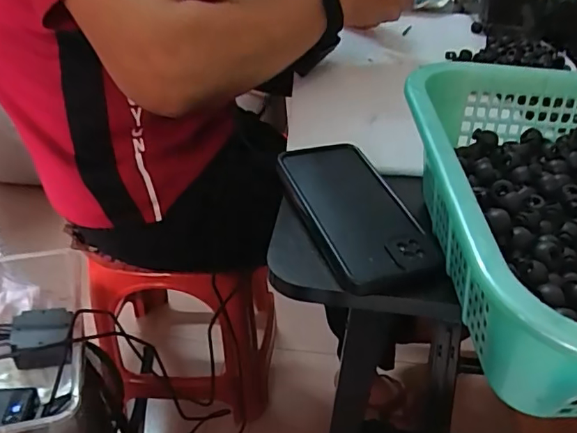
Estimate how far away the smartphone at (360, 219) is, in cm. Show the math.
Edge pixels: (318, 146), (402, 289)
True size across the view ~ 13.0 cm
Size in pixels = sqrt((402 - 318)**2 + (289 - 146)**2) = 166 px
Focal length ~ 510 px
Depth = focal length * true size / size in pixels = 510 * 13.0 / 166 = 39.9 cm
